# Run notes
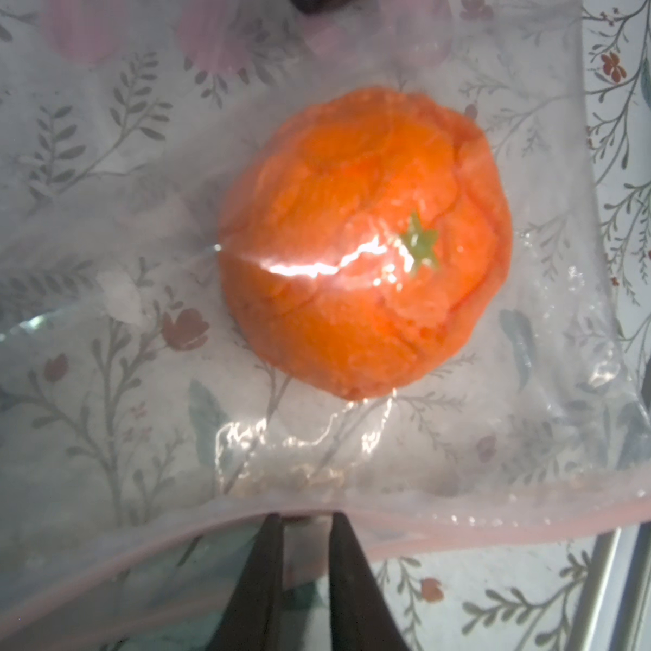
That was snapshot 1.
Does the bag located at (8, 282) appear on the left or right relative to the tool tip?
left
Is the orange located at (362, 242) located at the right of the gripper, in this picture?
yes
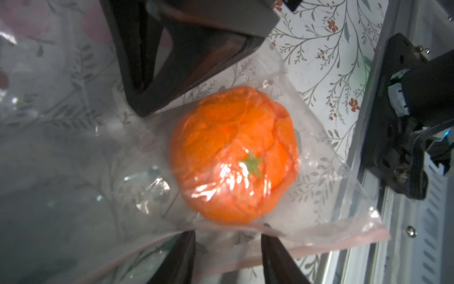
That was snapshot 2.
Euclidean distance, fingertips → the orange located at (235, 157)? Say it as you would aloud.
forty-seven millimetres
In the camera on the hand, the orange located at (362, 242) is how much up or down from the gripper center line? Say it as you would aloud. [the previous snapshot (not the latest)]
up by sixty-eight millimetres
